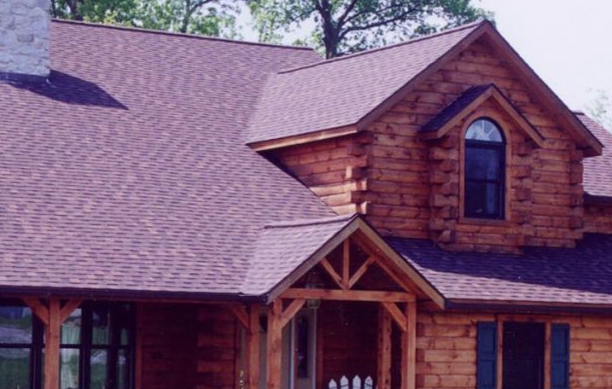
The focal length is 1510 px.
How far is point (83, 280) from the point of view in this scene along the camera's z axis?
19.8 metres

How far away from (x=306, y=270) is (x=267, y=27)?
1084 inches

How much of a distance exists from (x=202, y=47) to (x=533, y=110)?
23.9 ft

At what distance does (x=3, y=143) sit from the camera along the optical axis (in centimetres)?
2343

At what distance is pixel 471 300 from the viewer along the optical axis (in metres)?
22.9

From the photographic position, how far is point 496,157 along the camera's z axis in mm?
25640

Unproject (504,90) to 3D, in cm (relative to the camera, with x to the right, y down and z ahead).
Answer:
(342, -180, 2625)

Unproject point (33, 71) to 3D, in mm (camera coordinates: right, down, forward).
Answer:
(-4756, -2153, 26238)

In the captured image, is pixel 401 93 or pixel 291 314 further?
pixel 401 93

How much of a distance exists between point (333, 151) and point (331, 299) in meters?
3.68

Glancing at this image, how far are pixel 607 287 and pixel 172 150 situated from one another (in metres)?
7.54

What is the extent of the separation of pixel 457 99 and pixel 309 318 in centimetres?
470

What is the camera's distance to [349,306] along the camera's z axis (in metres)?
24.0

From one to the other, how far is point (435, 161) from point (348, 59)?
4.09 m

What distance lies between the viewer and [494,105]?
2548 cm

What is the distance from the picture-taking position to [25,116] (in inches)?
968

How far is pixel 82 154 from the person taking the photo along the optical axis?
24.0 meters

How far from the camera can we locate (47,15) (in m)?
26.7

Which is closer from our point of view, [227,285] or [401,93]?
[227,285]

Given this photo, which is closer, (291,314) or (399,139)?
(291,314)

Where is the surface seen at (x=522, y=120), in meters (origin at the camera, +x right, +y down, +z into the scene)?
(3.62, -1.24, 25.48)
